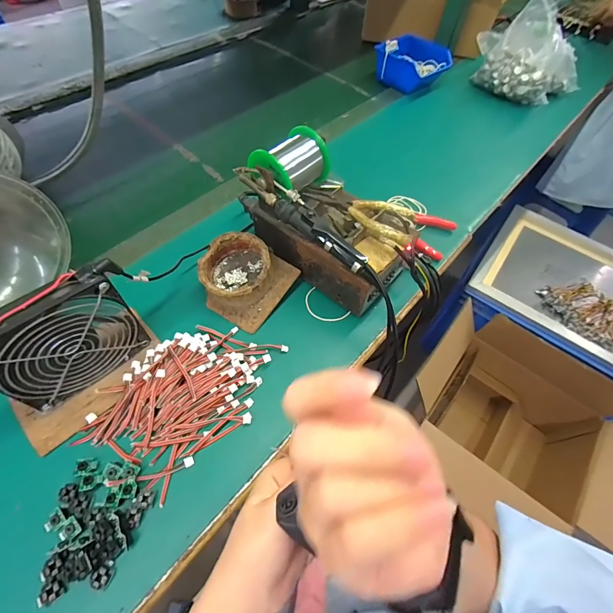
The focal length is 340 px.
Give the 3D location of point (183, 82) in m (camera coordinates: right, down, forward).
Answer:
(-0.263, -0.480, 0.722)

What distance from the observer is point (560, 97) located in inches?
30.66

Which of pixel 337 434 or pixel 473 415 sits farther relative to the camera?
pixel 473 415

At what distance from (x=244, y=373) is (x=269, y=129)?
688 millimetres

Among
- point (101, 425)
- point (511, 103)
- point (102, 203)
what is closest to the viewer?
point (101, 425)

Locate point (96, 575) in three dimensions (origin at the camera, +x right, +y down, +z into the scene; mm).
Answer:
(-169, 216, 271)

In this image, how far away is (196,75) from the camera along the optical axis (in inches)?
28.93

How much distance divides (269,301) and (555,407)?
1.009 m

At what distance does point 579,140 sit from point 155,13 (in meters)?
1.272

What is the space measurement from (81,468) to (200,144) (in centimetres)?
70.6

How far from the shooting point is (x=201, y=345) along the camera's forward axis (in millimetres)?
373

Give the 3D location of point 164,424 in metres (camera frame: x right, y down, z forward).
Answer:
(-0.141, 0.117, 0.334)

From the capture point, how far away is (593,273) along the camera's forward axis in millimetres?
1036

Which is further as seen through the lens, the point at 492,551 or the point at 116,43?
the point at 116,43

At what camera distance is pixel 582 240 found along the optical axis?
3.446 feet

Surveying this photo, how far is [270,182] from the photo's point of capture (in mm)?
373

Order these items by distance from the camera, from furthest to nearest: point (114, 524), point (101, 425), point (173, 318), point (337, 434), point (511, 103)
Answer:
point (511, 103) > point (173, 318) > point (101, 425) > point (114, 524) > point (337, 434)

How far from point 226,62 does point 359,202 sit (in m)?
0.610

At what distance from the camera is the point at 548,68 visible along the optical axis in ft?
2.227

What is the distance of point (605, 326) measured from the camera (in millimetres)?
896

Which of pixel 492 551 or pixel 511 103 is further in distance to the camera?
pixel 511 103

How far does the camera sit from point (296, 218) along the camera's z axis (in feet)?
1.203

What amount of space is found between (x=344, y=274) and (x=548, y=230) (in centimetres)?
102.9
